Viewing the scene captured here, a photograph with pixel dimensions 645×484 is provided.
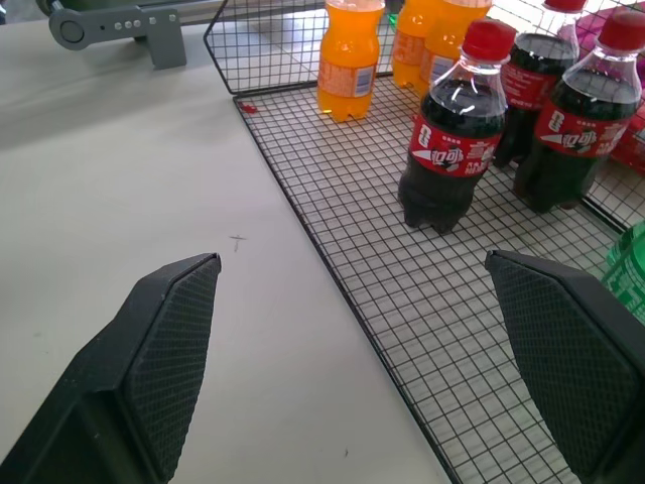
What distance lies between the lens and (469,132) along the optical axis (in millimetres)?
271

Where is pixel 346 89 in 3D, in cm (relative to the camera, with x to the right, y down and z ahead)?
(2.7, -16.0, 41.5)

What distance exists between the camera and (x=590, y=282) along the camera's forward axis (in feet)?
0.243

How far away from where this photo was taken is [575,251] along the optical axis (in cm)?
33.8

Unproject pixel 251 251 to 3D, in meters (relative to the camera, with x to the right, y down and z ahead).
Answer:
(-0.054, 0.008, 0.314)

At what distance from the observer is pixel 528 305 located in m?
0.084

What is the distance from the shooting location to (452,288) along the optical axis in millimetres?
303

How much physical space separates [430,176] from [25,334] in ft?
0.981

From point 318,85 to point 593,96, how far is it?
0.842 feet

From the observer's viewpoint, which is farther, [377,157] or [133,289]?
[377,157]

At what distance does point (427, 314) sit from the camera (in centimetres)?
28.6

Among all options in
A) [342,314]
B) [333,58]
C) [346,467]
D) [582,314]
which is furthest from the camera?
[333,58]

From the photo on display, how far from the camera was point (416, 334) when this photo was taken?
0.901 ft

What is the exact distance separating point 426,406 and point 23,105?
0.504 m

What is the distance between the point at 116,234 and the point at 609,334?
32.9cm

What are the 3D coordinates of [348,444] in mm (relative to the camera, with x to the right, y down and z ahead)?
(16, 115, 223)

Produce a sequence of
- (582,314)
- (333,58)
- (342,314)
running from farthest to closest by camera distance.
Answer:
(333,58)
(342,314)
(582,314)

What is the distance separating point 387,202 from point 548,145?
0.452ft

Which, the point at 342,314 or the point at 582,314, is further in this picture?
the point at 342,314

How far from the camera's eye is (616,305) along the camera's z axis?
0.069m

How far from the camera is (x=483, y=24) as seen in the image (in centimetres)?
24.9

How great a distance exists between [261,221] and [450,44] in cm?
27.6
